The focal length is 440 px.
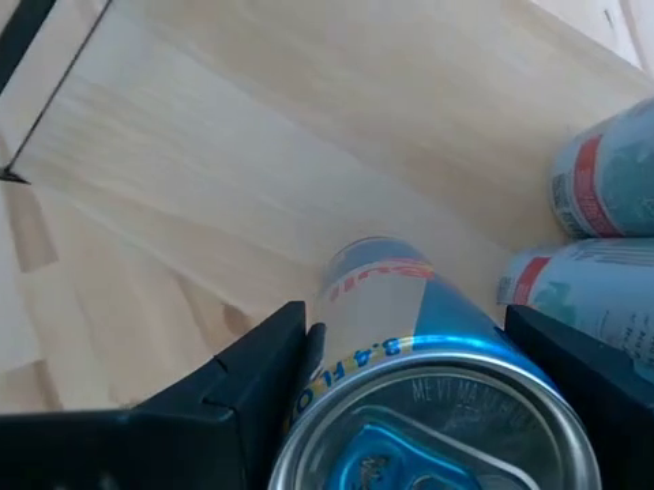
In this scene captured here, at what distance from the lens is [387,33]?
20.2 centimetres

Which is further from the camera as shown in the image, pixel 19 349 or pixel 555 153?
pixel 19 349

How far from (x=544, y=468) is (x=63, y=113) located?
0.782 feet

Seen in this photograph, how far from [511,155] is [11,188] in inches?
15.03

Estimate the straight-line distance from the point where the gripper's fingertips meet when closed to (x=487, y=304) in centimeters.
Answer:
10.7

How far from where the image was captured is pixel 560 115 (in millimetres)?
195

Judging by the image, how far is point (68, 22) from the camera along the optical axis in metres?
0.216

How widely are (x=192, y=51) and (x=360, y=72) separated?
0.256 ft

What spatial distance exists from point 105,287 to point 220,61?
238 mm

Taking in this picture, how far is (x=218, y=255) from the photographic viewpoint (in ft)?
0.699

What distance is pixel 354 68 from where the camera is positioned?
0.670 ft

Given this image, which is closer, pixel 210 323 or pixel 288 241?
pixel 288 241

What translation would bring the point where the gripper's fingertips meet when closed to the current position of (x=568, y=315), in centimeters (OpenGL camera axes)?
(4.6, -0.2, -1.2)

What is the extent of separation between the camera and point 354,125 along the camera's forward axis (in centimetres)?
20.5

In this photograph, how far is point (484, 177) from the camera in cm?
20.0

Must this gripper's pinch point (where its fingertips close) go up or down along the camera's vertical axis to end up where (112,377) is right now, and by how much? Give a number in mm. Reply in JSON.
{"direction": "down", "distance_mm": 88}

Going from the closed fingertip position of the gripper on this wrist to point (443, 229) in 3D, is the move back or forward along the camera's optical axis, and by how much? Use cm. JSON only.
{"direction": "forward", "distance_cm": 9.5}

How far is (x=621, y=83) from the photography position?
0.629 ft

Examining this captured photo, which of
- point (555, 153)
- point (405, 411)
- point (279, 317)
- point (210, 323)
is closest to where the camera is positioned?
point (405, 411)

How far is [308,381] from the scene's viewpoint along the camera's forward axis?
0.237ft

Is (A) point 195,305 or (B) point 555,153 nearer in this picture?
(B) point 555,153

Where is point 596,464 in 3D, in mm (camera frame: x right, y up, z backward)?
(42, -35, -65)

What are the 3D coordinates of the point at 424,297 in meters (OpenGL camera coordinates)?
(0.020, -0.011, -0.089)

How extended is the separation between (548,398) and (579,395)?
1.2cm

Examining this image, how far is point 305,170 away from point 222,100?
5.0 centimetres

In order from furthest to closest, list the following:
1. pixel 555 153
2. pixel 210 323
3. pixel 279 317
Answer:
1. pixel 210 323
2. pixel 555 153
3. pixel 279 317

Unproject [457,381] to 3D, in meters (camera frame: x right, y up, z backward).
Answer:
(0.019, -0.020, -0.063)
